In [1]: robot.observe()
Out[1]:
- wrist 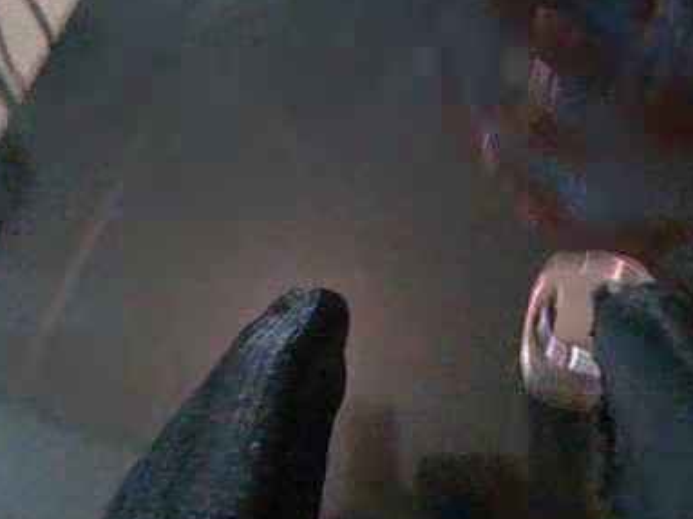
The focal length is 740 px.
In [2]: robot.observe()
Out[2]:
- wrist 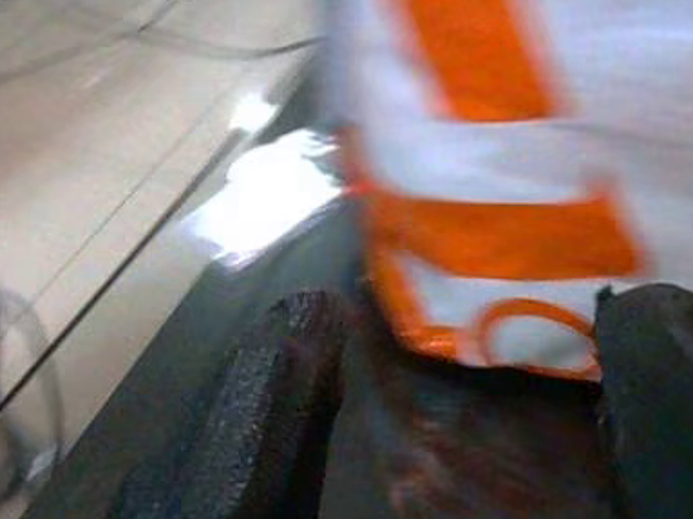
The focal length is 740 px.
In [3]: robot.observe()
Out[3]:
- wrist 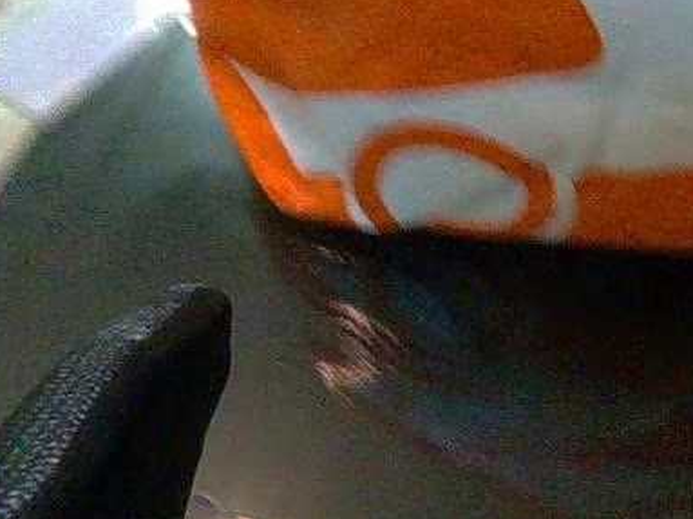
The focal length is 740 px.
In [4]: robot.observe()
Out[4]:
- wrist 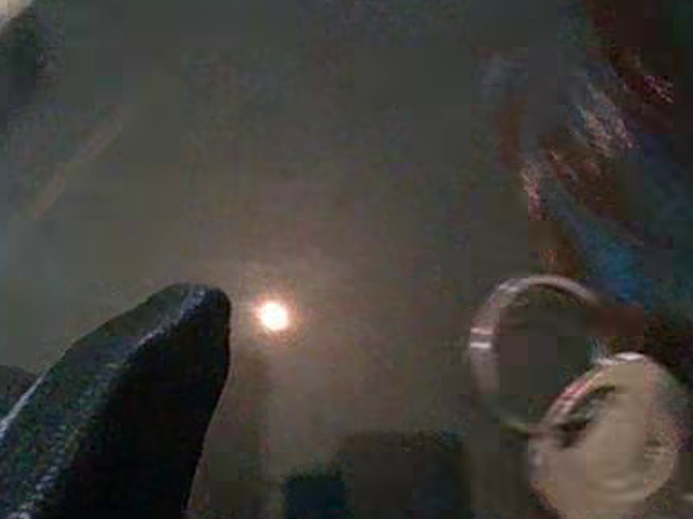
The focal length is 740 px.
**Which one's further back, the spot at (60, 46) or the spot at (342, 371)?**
the spot at (60, 46)

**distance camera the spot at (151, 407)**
about 7.9 cm

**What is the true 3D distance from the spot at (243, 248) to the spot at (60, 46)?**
about 8.9 cm

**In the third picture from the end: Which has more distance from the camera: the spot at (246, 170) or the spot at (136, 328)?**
the spot at (246, 170)

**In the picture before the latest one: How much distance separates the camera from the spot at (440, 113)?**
about 17.0 cm

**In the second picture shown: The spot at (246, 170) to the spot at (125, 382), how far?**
about 14.5 cm

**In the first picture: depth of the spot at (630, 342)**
about 8.5 cm

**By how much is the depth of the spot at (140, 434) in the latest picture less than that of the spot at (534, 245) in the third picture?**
14.4 cm

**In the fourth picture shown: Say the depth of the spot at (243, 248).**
about 17.9 cm

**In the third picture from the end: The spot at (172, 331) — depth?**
about 34.9 cm

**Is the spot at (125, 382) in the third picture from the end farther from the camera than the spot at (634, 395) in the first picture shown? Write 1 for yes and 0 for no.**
1

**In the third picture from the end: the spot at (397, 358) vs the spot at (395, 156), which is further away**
the spot at (397, 358)

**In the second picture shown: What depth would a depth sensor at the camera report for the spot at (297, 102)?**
about 46.3 cm

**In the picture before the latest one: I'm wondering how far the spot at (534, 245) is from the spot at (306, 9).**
about 10.2 cm

